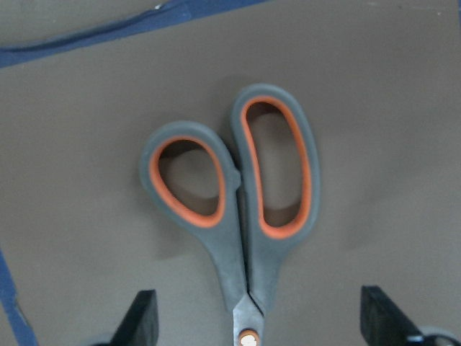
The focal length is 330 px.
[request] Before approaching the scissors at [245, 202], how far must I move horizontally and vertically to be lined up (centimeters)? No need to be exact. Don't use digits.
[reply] left by one centimetre, then up by four centimetres
